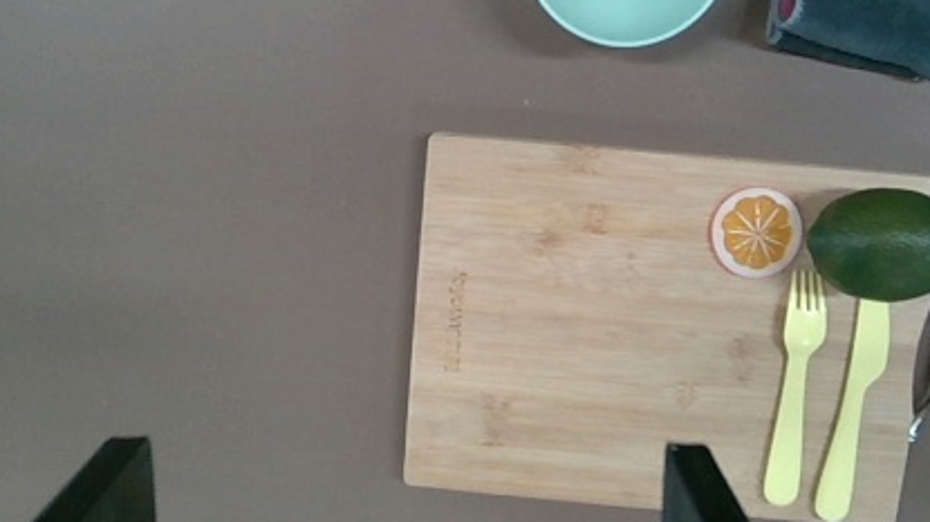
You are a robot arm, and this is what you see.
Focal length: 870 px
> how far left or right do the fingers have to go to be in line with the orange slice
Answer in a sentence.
With respect to the gripper tips, the lateral displacement of the orange slice is 7.5 in to the right.
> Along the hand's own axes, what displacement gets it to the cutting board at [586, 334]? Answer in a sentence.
In the end effector's own frame, reaching the cutting board at [586, 334] takes a move of 3.4 in to the right, 4.2 in down and 15.3 in forward.
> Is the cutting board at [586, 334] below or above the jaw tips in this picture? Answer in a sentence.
In the picture, the cutting board at [586, 334] is above the jaw tips.
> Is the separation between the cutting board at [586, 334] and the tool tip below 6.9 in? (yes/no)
no
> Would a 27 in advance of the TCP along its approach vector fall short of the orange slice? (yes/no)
no
